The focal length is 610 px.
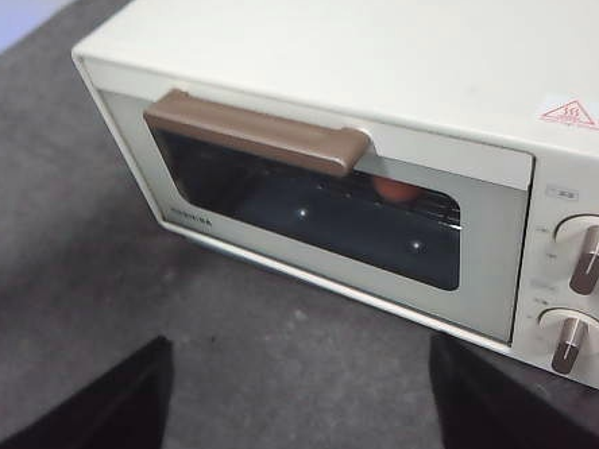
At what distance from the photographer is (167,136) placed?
44.4 centimetres

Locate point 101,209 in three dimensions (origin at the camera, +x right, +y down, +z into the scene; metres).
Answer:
(-0.190, -0.014, 0.585)

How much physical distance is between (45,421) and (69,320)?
0.44m

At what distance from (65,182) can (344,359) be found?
35.8 centimetres

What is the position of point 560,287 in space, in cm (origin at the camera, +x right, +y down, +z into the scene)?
(13.4, 3.3, 31.5)

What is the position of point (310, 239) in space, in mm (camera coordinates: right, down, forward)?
(8, 11, 445)

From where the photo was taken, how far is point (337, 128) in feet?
1.05

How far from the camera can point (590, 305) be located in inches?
12.32

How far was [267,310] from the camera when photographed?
1.551 ft

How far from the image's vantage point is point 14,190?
2.055 ft

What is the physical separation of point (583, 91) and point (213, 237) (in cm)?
30.8

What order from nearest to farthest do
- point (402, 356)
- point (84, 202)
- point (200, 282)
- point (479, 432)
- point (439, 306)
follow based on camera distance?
point (479, 432)
point (439, 306)
point (402, 356)
point (200, 282)
point (84, 202)

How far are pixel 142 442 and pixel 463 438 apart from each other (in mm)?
54

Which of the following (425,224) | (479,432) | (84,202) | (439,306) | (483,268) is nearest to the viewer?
(479,432)

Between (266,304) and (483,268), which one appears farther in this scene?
(266,304)

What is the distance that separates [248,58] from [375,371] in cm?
22.7

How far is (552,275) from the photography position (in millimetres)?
313

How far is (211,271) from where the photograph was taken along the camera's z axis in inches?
20.04

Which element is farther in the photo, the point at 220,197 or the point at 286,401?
the point at 220,197

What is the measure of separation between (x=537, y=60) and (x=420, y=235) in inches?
7.19

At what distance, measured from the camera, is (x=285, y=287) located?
485 millimetres

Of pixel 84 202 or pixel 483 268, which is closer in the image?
pixel 483 268

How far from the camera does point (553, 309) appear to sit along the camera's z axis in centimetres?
33.3
